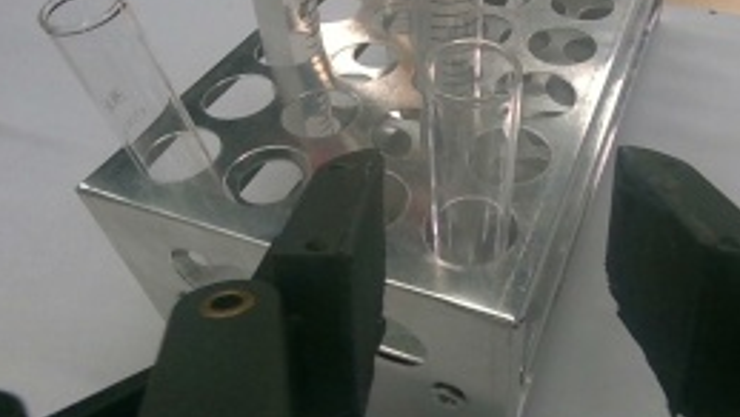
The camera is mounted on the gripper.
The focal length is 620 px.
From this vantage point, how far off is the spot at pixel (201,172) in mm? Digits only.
146
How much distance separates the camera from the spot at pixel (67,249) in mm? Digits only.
237
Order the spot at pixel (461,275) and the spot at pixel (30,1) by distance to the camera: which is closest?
spot at pixel (461,275)
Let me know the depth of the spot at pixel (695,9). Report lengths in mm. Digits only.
302
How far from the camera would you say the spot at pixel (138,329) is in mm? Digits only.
207
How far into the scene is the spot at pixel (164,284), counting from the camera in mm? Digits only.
165
